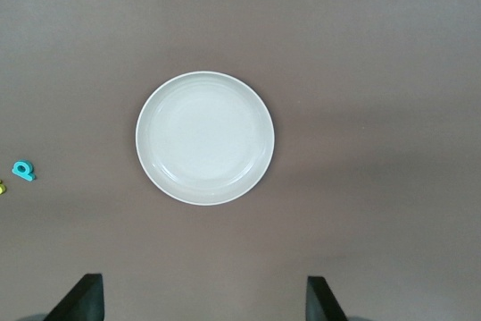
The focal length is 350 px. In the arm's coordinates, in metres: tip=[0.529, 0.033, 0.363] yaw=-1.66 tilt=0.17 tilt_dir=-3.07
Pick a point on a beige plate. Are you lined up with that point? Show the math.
Beige plate: at (206, 139)
Where the gripper would land: (214, 130)
Offset right in the picture ≈ -0.011 m
Offset up in the picture ≈ -0.014 m
Picture right, in the arm's axes = (cos(yaw), sin(yaw)) = (cos(-1.66), sin(-1.66)) = (-0.089, -0.996)
Picture up, in the arm's axes = (-sin(yaw), cos(yaw)) = (0.996, -0.089)
Move = offset right × picture right + offset up × picture up = -0.011 × (-0.089, -0.996) + (-0.014) × (0.996, -0.089) = (-0.013, 0.012) m
Goal = tip + move = (0.529, 0.033) + (-0.013, 0.012) = (0.516, 0.045) m
Distance to move = √((-0.013)² + 0.012²) = 0.018 m
Lined up (within 0.02 m)? 0.018 < 0.02, so yes
